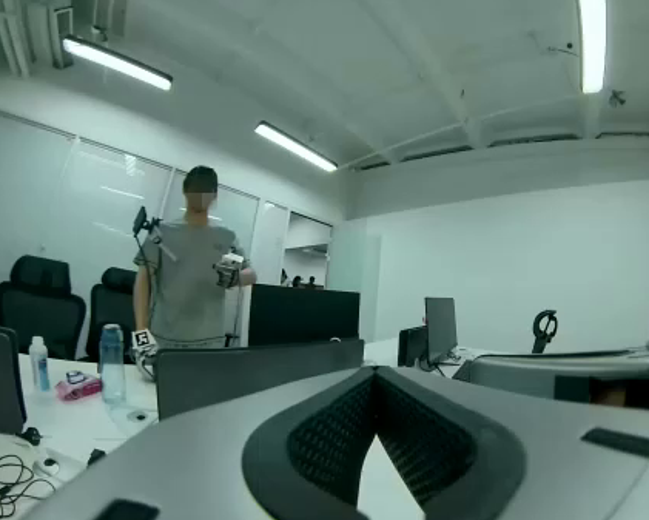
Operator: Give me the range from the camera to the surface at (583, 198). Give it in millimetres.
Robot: Estimated at 1502 millimetres.
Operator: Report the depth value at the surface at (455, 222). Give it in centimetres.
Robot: That's 266.2 centimetres.
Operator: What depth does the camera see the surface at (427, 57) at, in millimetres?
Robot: Roughly 1559 millimetres from the viewpoint.
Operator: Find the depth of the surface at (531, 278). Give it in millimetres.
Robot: Approximately 1871 millimetres.
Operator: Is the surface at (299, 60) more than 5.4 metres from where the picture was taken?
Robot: Nope
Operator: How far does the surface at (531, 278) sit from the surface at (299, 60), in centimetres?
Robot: About 354.1 centimetres, straight-line.
